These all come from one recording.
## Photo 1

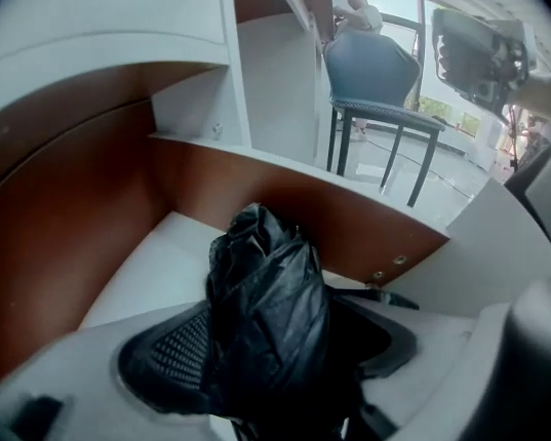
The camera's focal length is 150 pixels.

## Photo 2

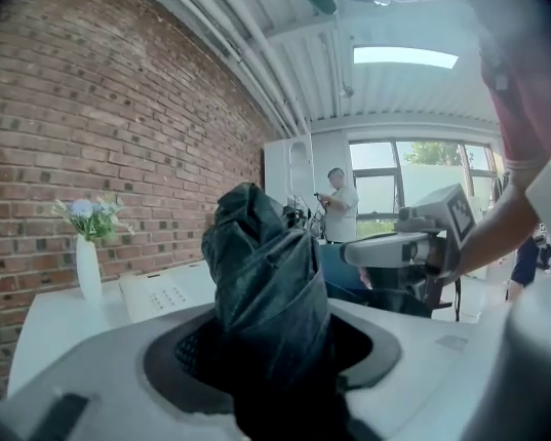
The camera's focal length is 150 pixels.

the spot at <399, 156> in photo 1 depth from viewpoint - 114.6 centimetres
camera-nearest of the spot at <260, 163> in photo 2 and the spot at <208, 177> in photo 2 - the spot at <208, 177> in photo 2
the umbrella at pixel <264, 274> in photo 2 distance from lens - 7.0 centimetres
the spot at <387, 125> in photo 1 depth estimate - 183.1 centimetres
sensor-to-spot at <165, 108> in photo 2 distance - 65.3 centimetres
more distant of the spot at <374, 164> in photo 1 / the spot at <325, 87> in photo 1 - the spot at <374, 164> in photo 1
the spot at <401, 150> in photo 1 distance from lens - 121.6 centimetres
